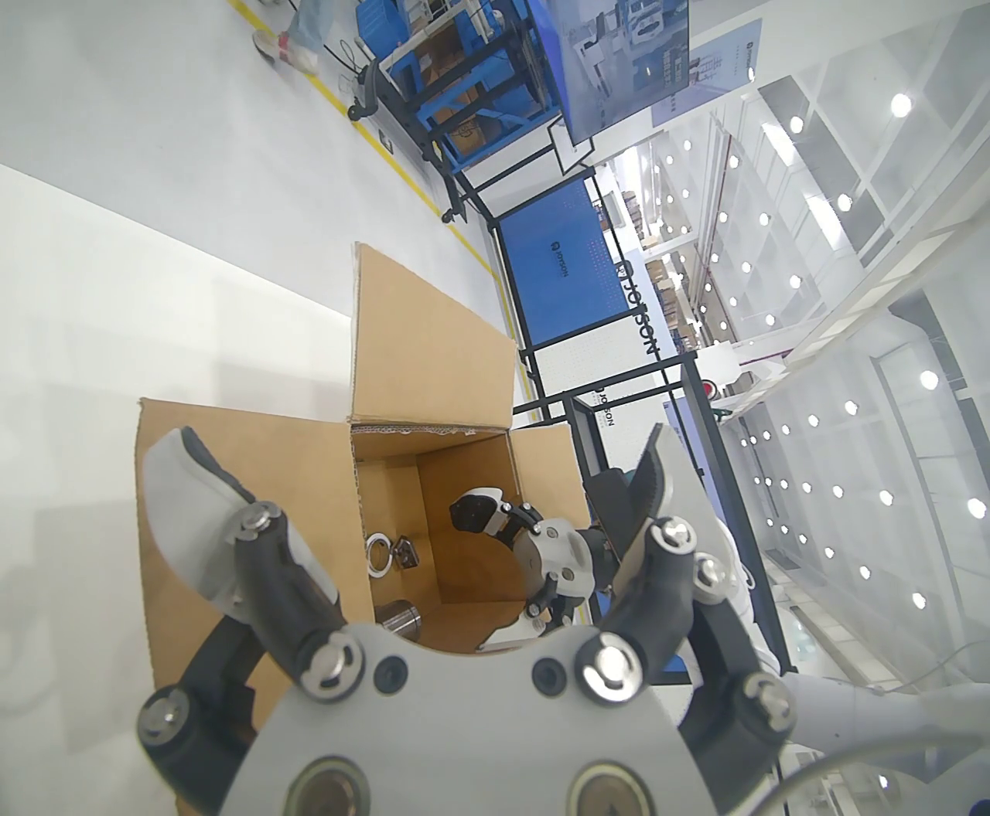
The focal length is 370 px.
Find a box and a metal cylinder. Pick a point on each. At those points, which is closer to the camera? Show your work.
Box: pixel (414, 381), depth: about 30.8 cm
Metal cylinder: pixel (397, 616), depth: about 38.3 cm
Compare the depths: 30.8 < 38.3
Closer: box
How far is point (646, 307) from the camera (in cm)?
310.4
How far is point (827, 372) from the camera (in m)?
3.937
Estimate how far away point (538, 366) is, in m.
3.424
